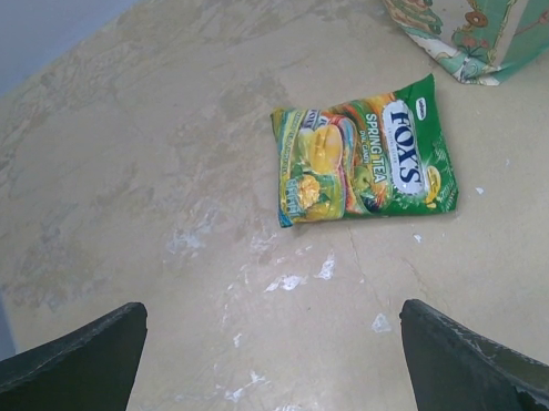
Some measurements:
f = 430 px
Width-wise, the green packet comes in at 155mm.
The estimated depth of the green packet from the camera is 394mm.
